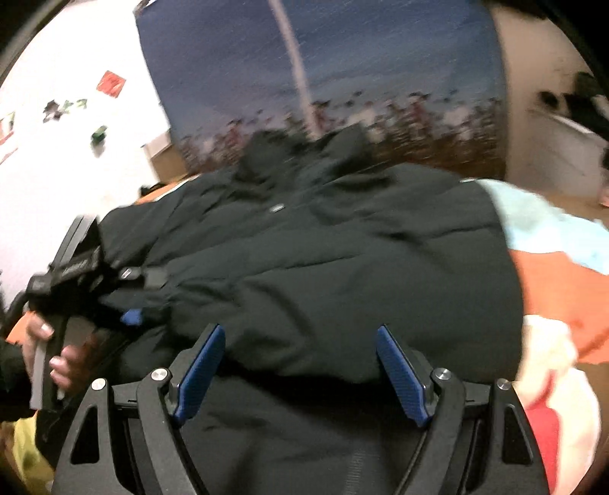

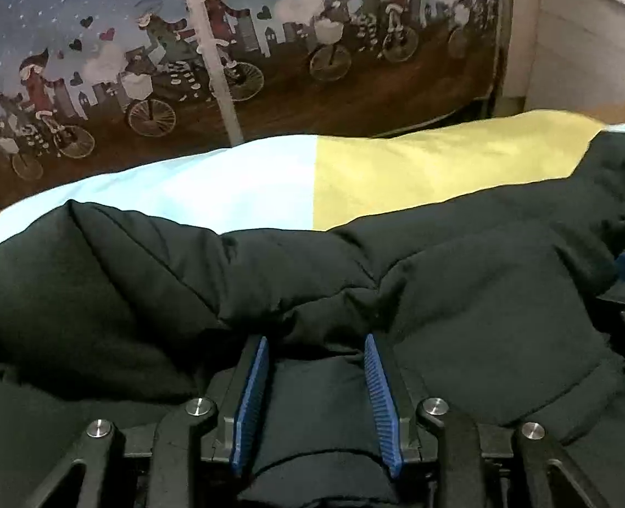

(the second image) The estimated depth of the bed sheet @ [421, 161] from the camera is 20.7 cm.
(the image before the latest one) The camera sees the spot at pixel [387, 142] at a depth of 74.1 cm.
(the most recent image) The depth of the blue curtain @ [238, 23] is 48.9 cm.
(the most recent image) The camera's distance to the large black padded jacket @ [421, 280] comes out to 11.5 cm.
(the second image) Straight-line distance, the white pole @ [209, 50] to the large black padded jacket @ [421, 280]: 58.9 cm.
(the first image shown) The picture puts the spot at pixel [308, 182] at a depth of 35.7 cm.
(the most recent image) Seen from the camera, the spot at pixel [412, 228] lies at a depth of 12.5 cm.
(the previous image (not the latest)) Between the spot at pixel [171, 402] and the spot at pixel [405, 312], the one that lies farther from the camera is the spot at pixel [405, 312].
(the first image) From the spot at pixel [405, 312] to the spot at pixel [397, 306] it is 0.6 cm.
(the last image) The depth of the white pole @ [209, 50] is 50.8 cm.
